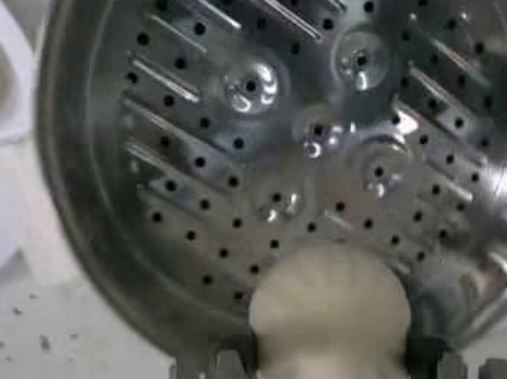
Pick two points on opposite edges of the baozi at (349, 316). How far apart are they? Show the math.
Actual size ≈ 7.8 cm
Edges: (249, 316), (411, 316)
Apparent size = 411 - 249 = 162 px
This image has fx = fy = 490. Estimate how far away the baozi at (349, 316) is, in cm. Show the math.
Distance = focal length · actual size / apparent size = 490 · 7.8 / 162 = 23.6 cm
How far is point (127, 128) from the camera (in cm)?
29.7
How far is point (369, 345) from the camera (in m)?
0.219
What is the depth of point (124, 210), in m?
0.296
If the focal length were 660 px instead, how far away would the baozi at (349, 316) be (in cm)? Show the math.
Distance = focal length · actual size / apparent size = 660 · 7.8 / 162 = 31.8 cm
